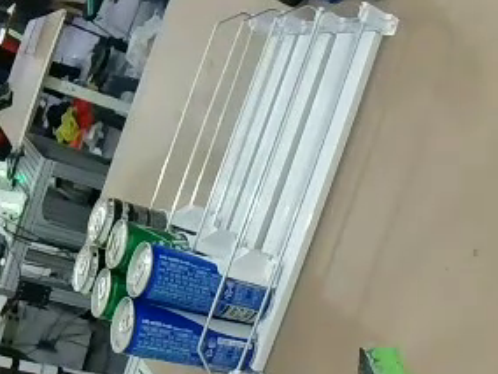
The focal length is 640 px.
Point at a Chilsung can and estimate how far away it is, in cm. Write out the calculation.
Pixel: (107, 211)
Opposite edges: (88, 222), (167, 222)
Size in pixels = 167 - 88 = 79 px
Actual size ≈ 8.8 cm
Depth = focal length * actual size / size in pixels = 640 * 8.8 / 79 = 71.3 cm
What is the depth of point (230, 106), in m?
0.824
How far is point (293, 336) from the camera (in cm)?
57.6
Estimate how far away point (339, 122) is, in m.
0.591
